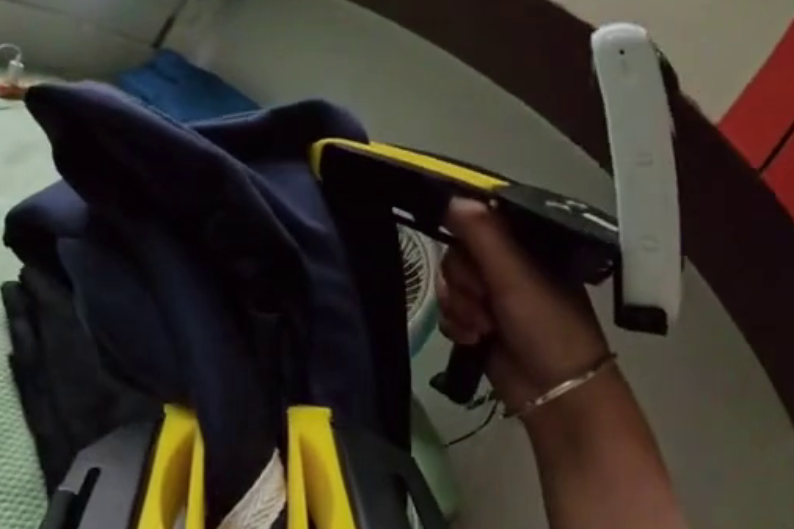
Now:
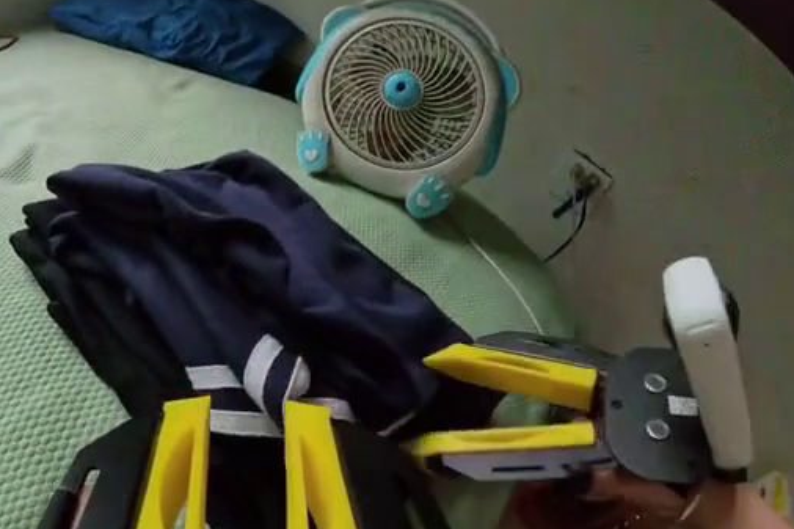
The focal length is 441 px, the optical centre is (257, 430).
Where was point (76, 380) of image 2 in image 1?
[8, 420]
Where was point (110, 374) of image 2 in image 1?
[36, 426]
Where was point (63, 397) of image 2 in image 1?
out of view
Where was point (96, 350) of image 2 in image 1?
[32, 404]
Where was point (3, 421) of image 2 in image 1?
out of view
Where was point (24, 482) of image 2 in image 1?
out of view
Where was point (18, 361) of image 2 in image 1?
out of view
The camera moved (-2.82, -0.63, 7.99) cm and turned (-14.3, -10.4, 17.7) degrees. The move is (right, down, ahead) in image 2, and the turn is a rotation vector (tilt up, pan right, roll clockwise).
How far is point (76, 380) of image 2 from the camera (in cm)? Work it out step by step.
Match in image 1: (8, 420)
Lens distortion: too large to triangulate
Depth by eye ≈ 31.1 cm
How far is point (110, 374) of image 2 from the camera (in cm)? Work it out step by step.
Match in image 1: (36, 426)
Lens distortion: too large to triangulate
Depth by eye ≈ 30.2 cm
